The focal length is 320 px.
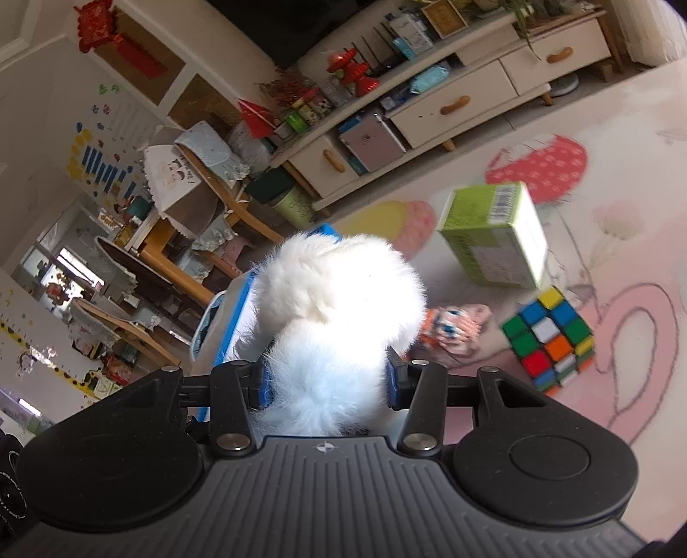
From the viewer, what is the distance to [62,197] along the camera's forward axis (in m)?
3.11

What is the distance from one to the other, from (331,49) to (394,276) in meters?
1.60

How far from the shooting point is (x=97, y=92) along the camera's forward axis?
162.9cm

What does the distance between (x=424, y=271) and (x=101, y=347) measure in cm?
385.7

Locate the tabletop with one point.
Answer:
(623, 215)

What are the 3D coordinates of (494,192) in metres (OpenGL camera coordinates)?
(0.139, 0.066, -0.237)

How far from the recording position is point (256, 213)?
2.01 m

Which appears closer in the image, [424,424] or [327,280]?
[424,424]

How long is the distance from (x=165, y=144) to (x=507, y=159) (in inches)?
65.05

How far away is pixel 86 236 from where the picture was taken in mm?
3955

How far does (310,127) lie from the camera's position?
1456mm

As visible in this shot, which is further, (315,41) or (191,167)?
(191,167)

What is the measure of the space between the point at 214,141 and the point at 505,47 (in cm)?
156.6

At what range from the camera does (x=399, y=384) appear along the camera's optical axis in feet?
0.32

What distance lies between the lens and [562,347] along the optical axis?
0.16 metres

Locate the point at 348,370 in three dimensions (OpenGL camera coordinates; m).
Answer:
(0.007, -0.037, -0.117)

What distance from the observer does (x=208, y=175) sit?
1548mm

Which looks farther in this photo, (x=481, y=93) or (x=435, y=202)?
(x=481, y=93)
